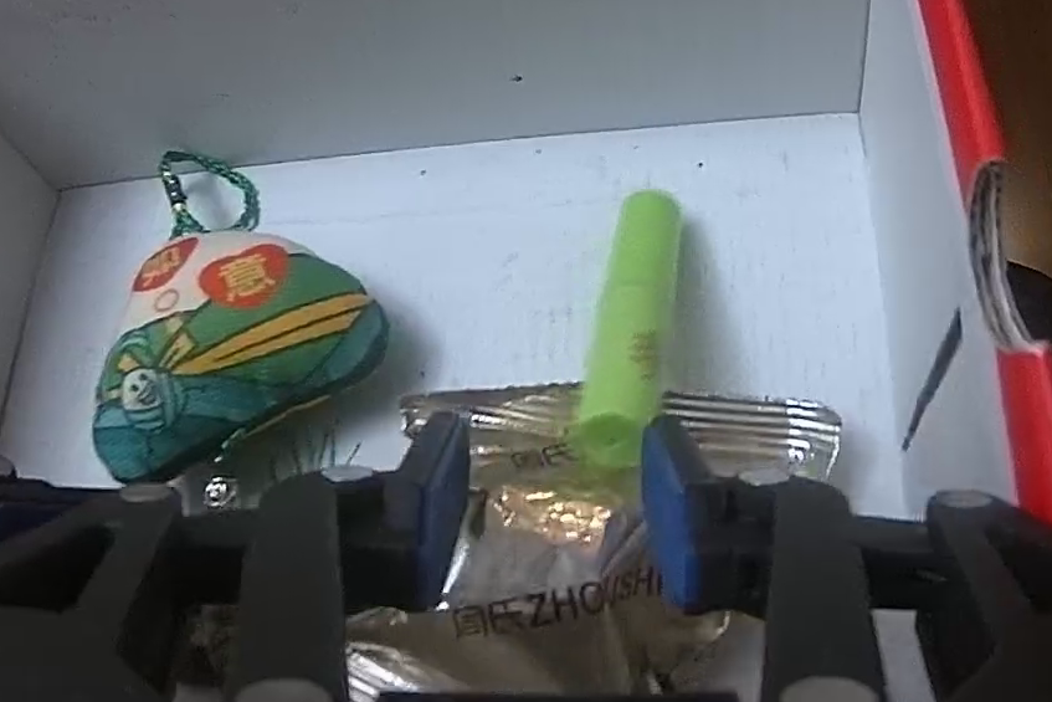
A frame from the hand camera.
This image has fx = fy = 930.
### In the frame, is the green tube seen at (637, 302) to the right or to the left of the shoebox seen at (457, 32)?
Right

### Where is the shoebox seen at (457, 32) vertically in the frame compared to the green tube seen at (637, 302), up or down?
Up

